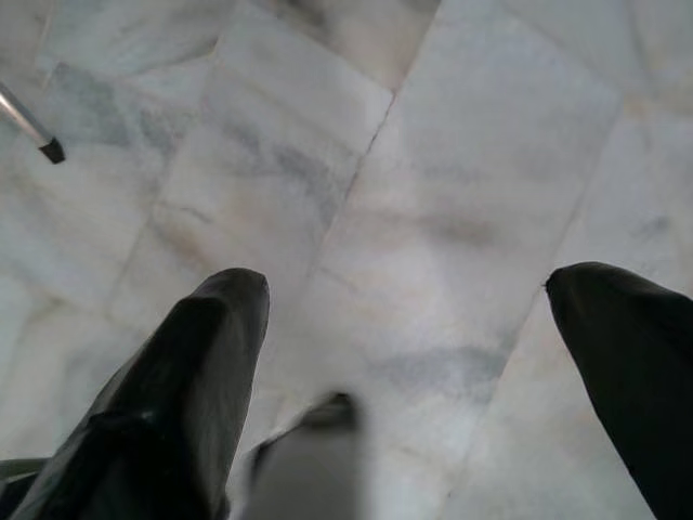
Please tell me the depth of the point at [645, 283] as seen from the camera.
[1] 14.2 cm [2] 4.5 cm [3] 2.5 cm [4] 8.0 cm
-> 4
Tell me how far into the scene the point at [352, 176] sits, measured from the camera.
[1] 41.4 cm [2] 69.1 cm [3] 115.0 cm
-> 2
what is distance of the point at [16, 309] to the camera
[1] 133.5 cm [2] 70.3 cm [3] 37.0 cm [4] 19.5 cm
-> 2
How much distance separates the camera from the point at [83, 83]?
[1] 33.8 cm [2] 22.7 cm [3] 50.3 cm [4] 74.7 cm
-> 4
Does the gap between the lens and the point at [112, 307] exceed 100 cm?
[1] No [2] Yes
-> 1
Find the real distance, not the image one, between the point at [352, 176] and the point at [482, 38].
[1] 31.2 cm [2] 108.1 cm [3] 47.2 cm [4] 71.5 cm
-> 1
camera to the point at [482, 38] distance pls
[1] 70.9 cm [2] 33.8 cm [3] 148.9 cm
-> 1
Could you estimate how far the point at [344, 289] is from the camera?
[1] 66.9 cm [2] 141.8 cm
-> 1
